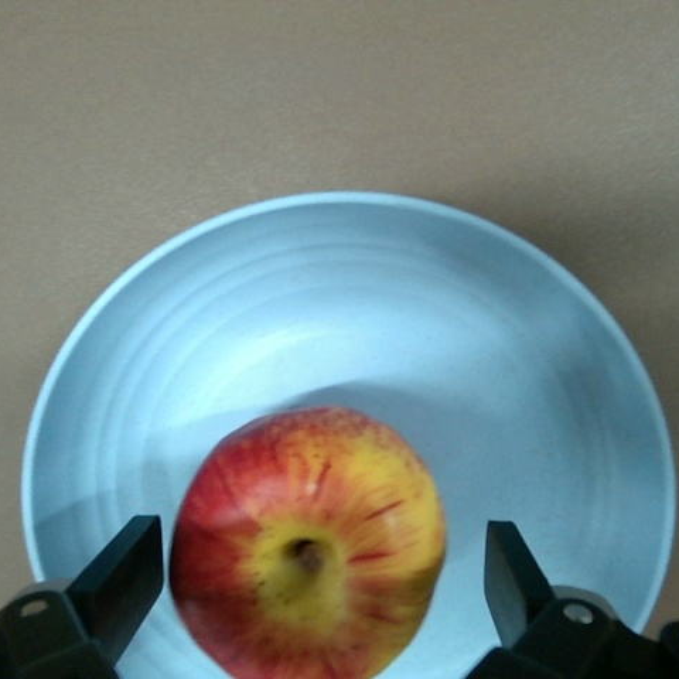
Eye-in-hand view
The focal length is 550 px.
The gripper tips — how far from the plate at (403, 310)?
(A) 7.8 cm
(B) 1.1 cm
(C) 2.1 cm
(D) 4.1 cm
A
Distance and direction, both horizontal and vertical, from the gripper's aim to the apple?
left: 0.2 cm, up: 1.8 cm
